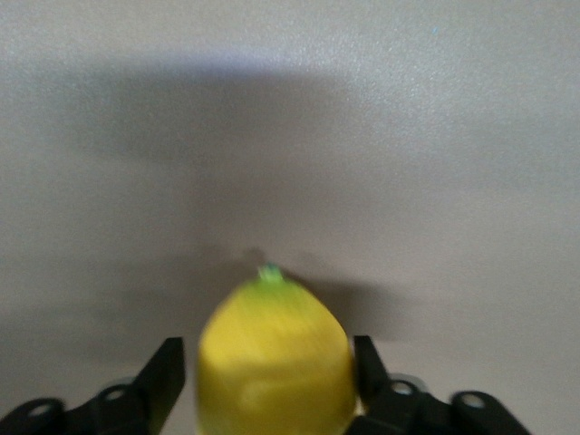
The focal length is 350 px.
Tell me how far the end effector's fingertips are from the lemon seen at [272, 358]. Tell me briefly.
Approximately 46 millimetres.
